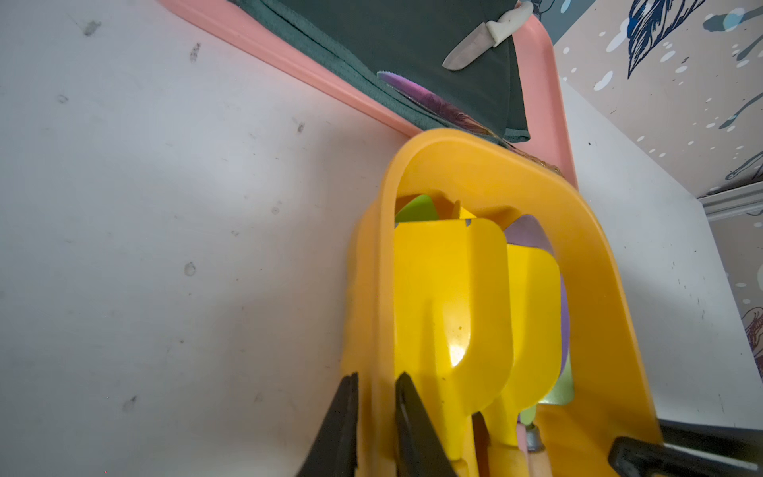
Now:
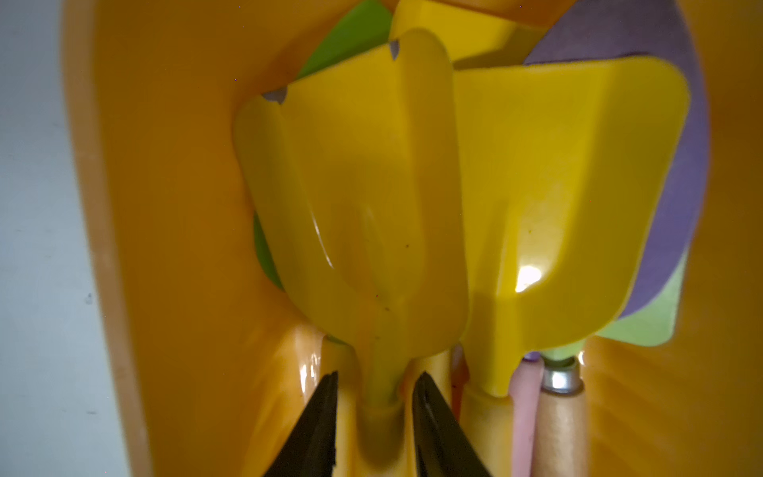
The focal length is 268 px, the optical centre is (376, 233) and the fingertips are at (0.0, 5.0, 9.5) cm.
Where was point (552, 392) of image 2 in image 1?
[529, 451]
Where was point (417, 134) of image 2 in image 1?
[472, 267]
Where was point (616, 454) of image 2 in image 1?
out of view
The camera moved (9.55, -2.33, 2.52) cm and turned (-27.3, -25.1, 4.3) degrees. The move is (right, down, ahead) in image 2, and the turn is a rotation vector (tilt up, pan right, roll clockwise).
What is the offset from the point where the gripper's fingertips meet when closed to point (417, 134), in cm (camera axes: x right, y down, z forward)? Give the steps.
Match in image 1: (472, 267)
Lens distortion: small
Corrected for the turn = (472, 267) rotated by (27.3, 25.1, -4.3) degrees = (658, 104)
Parallax in x = 658 - 417 = 241 px
Pixels from centre = 658 - 376 = 282 px
Depth = (focal length · move right - pixels from centre · move ahead) / parallax = (268 · 9.55 - 282 · 2.52) / 241 = (2559.4 - 710.64) / 241 = 1848.76 / 241 = 7.7 cm
Right of the camera = (x - centre x) · depth / focal length = (417 - 376) · 7.7 / 268 = 1.2 cm
Down from the camera = (y - centre y) · depth / focal length = (134 - 233) · 7.7 / 268 = -2.8 cm
From the fingertips = (right, down, depth) - fingertips = (1.2, -2.8, 7.7) - (0.0, 5.0, 9.5) = (1.2, -7.8, -1.8) cm
Would the fingertips close on that exact spot? no
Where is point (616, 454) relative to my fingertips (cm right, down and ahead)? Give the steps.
Match in image 1: out of view, so can't triangulate
Estimated depth ≈ 11.8 cm
Right of the camera ≈ 10.6 cm
Down from the camera ≈ 9.2 cm
From the fingertips = (right, down, depth) - fingertips = (10.6, 9.2, 11.8) - (0.0, 5.0, 9.5) = (10.6, 4.2, 2.3) cm
Would the fingertips close on that exact spot? no
